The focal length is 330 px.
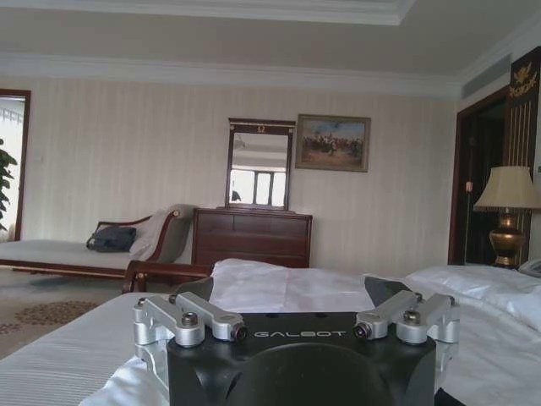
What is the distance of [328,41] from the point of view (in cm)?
305.1

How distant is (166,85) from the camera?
3750 millimetres

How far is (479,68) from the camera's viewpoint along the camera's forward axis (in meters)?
3.236

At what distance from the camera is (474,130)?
3486 millimetres

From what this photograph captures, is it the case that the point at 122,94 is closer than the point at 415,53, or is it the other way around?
the point at 415,53

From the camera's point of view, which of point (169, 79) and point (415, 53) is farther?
point (169, 79)

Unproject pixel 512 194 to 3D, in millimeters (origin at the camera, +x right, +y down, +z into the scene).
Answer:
(1655, -87, 2272)

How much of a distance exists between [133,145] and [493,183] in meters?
3.491

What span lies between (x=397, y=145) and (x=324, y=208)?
1.079 meters

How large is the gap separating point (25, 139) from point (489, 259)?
5239mm

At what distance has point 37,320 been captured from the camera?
7.737 feet

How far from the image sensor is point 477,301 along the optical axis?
1211mm

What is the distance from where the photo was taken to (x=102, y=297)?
9.833 feet

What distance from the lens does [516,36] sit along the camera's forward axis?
272.5 cm

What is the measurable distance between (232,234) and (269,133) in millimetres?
1217

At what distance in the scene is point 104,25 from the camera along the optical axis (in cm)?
301.7

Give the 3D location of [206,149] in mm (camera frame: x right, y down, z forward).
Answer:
(-732, -654, 3735)

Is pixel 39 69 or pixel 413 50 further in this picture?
pixel 39 69

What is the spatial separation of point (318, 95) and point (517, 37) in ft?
5.931

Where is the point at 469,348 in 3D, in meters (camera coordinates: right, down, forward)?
(0.457, 0.325, 0.765)

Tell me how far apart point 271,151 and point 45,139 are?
2.604m
